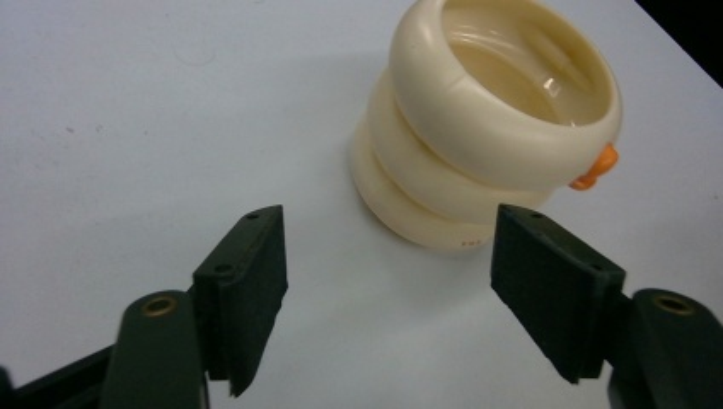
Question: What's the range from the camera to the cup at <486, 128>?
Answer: About 13.1 centimeters

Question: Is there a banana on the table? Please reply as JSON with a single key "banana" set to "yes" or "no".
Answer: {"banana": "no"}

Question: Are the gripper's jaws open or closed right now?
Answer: Open

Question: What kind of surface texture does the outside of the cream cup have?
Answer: Smooth, stacked rounded rings

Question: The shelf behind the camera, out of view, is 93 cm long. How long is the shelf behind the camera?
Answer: The shelf behind the camera is 93 cm long.

